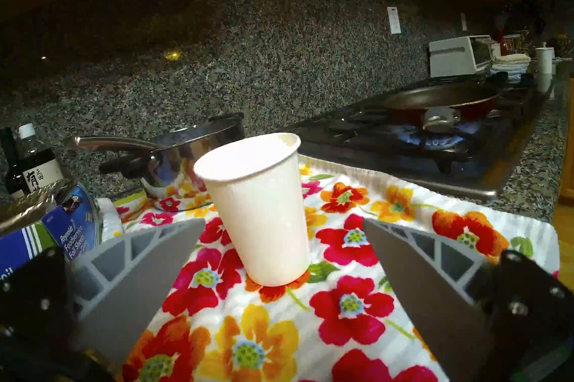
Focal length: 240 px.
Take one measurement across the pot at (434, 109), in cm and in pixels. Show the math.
True span ~ 16.3 cm
Edges: (391, 114), (496, 101)
Span in the image = sqrt((496 - 391)**2 + (114 - 101)**2) = 106 px
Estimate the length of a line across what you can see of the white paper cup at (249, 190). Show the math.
True span ~ 12.2 cm
Edges: (245, 138), (258, 283)
Span in the image = sqrt((258 - 245)**2 + (283 - 138)**2) = 146 px
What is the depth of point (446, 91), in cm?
48.4
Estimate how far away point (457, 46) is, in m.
0.978
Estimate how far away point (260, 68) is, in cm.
67.5
